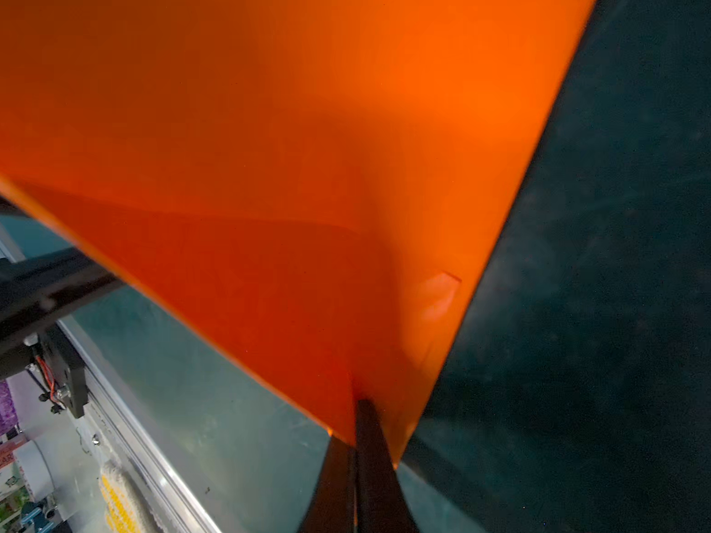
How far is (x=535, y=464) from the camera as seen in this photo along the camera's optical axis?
7.6cm

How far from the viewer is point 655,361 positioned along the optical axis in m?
0.059

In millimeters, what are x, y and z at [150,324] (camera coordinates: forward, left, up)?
(170, 114, -30)

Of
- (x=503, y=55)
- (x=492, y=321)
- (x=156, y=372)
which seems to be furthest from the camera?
(x=156, y=372)

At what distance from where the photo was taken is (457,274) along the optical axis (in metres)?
0.071

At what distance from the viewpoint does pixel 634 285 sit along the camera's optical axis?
2.25 inches

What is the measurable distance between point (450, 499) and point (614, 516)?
38 mm

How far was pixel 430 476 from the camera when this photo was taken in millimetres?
93

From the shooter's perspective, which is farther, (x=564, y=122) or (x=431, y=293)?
(x=431, y=293)

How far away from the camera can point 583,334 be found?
0.208ft

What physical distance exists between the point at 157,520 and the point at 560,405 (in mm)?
298

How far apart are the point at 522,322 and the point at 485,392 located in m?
0.020

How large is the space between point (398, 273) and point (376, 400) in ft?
0.129

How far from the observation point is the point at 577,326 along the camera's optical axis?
0.064m

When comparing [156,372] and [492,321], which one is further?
[156,372]

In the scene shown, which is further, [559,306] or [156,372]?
[156,372]

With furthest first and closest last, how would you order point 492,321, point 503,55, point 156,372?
point 156,372
point 492,321
point 503,55

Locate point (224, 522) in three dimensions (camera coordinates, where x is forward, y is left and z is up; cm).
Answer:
(18.6, 7.7, -13.9)

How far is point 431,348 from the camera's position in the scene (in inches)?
3.18

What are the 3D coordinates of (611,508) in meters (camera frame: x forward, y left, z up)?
(0.070, -0.055, -0.048)

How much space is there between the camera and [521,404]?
7.4 cm

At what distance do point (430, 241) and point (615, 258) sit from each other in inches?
1.32
